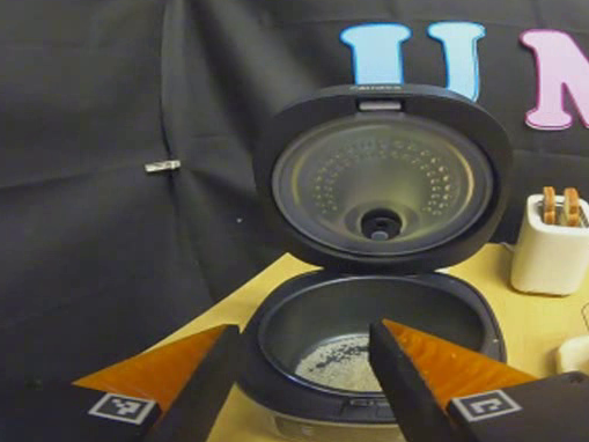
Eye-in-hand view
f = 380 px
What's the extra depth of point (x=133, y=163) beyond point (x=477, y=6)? About 0.357 metres
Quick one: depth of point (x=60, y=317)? About 0.856 metres
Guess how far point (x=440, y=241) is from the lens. About 0.379 metres
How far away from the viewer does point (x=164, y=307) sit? About 1.187 metres
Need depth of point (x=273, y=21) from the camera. About 0.860 metres
